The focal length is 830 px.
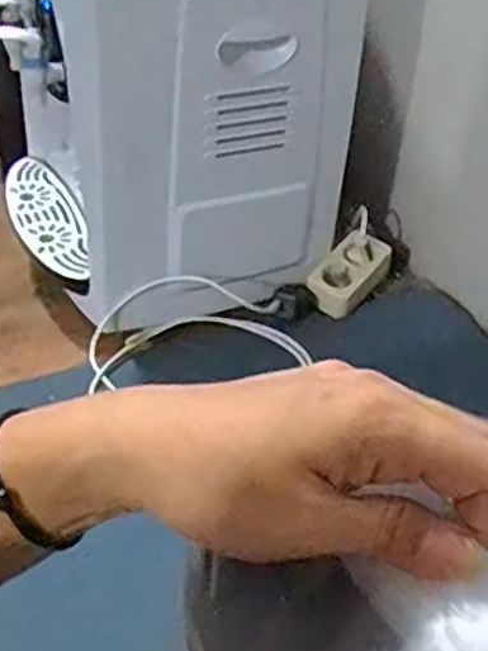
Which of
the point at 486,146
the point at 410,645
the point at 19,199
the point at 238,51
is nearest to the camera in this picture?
the point at 410,645

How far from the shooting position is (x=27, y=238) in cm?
92.8

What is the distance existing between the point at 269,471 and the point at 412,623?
61 millimetres

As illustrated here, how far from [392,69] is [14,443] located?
813mm

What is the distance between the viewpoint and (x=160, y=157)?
0.796 meters

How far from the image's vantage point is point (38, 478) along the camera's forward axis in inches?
10.39

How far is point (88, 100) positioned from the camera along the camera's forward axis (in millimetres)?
779

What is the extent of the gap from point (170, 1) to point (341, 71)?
20.2cm

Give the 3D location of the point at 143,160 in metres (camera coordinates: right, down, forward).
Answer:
(-0.096, -0.160, 0.802)

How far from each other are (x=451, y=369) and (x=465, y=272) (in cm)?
15.1

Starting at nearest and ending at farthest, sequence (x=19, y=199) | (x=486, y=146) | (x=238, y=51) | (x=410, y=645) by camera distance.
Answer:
(x=410, y=645), (x=238, y=51), (x=486, y=146), (x=19, y=199)

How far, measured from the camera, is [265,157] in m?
0.830

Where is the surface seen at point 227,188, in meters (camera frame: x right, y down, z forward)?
(-0.016, -0.138, 0.834)

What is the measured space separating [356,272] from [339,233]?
54mm

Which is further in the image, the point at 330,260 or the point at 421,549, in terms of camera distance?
the point at 330,260

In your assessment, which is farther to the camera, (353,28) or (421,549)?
(353,28)

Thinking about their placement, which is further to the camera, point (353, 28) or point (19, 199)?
point (19, 199)

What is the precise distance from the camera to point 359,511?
25.1cm

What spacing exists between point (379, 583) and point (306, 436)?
0.162 ft

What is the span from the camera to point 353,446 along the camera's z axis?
0.248m

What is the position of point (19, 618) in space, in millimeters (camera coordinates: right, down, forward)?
(-153, 200, 581)

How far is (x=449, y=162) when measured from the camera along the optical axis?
962 mm

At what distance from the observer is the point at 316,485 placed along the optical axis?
0.813 ft
